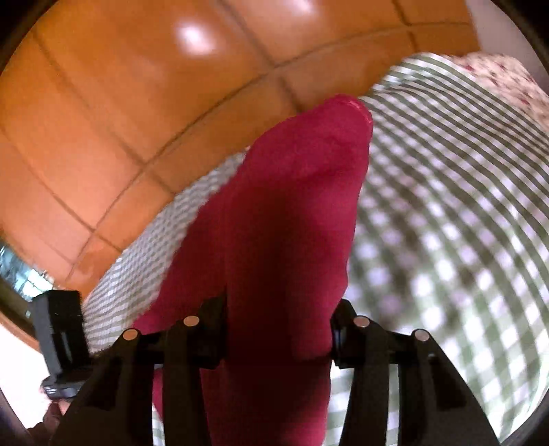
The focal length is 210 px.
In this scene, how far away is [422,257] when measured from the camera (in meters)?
0.15

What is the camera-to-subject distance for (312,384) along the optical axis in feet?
0.22

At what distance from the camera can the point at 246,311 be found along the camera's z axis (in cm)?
8.3

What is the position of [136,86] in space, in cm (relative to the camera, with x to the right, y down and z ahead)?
(-31.6, -33.8, 33.0)

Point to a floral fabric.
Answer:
[498,79]

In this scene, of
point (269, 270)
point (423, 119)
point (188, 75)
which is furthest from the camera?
point (188, 75)

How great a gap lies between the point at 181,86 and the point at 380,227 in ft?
1.60

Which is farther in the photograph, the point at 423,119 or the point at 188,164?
the point at 188,164

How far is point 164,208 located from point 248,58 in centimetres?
47.7

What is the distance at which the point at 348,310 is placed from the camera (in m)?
0.08

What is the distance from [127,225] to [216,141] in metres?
0.46

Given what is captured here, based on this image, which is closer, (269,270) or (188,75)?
(269,270)

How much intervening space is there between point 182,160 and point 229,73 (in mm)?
261

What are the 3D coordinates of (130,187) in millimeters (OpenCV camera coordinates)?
(-434, -133, 535)

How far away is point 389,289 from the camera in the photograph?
154 millimetres

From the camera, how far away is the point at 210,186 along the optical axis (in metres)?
0.48

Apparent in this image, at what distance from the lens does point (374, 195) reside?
226 millimetres

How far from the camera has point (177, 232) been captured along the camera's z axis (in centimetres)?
45.3
